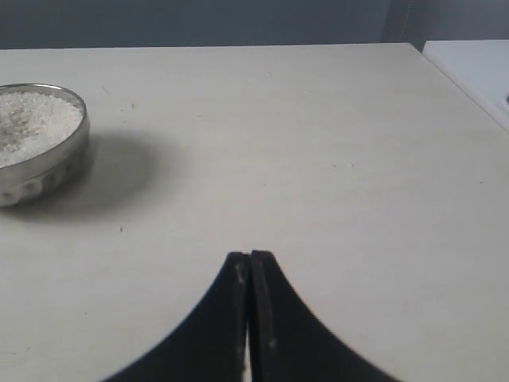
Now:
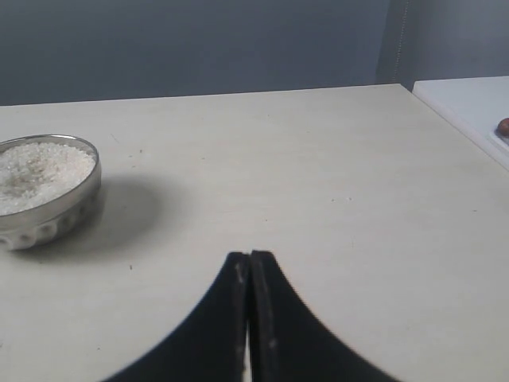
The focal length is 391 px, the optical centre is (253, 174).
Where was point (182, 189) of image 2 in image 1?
[176, 149]
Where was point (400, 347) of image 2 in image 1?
[397, 321]
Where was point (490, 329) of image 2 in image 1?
[490, 306]
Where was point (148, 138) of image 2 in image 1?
[141, 92]
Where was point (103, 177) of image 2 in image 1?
[92, 132]
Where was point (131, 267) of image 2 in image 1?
[122, 230]
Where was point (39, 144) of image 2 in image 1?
[22, 94]
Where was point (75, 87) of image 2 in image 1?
[63, 31]
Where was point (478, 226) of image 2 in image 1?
[483, 199]
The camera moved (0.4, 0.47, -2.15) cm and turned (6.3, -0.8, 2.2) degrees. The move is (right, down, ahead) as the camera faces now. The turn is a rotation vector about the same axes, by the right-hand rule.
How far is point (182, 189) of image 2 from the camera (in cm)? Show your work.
Same point in image 1: (176, 149)
Lens distortion: small
Corrected for the turn = (176, 149) rotated by (-6.3, 0.8, -2.2) degrees = (182, 195)
Parallax in y = 195 − 189 = 6 px, too small to triangulate
Depth by eye ≈ 44.8 cm
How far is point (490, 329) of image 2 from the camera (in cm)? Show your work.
Same point in image 1: (490, 306)
Lens distortion: small
Corrected for the turn = (490, 306) rotated by (-6.3, 0.8, -2.2) degrees = (514, 347)
Parallax in x = 514 − 490 = 24 px
Pixels from centre = 514 − 253 = 261 px
Depth = (focal length × move right − pixels from centre × move ahead) ÷ parallax = (391 × 0.4 − 261 × (-2.15)) ÷ 24 = (156.4 − (-561.15)) ÷ 24 = 717.55 ÷ 24 = 29.9 cm
